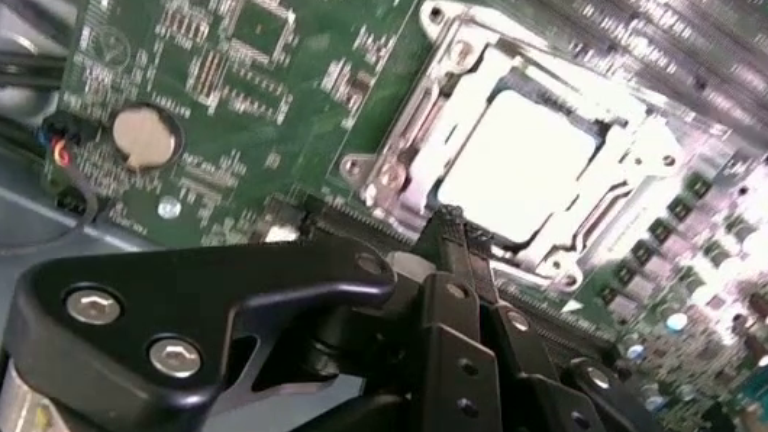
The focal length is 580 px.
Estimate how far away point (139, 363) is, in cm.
6.9
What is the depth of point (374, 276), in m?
0.111
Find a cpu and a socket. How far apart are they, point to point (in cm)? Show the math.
Cpu: pixel (532, 163), depth ≈ 19.1 cm
Socket: pixel (381, 163), depth ≈ 19.5 cm
Offset in the image plane ≈ 5.0 cm
Depth offset = 19.5 - 19.1 = 0.4 cm
Distance = √(offset in the image plane² + depth offset²) = √(5.0² + 0.4²) = 5.0 cm
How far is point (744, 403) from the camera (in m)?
0.256
